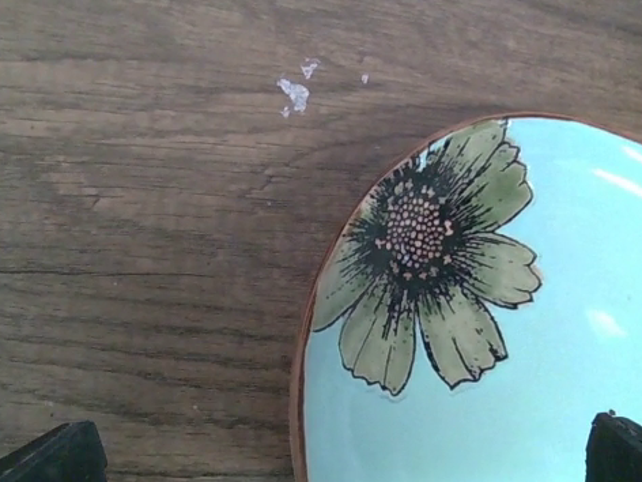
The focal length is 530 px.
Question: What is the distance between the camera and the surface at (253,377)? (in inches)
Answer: 7.1 inches

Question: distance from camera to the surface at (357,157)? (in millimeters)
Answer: 217 millimeters

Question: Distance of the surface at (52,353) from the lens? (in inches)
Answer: 6.7 inches

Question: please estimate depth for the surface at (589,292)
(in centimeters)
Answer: 19.3 centimeters

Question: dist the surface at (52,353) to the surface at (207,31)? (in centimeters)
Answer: 13.8 centimeters

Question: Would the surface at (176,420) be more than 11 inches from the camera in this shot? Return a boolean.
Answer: false

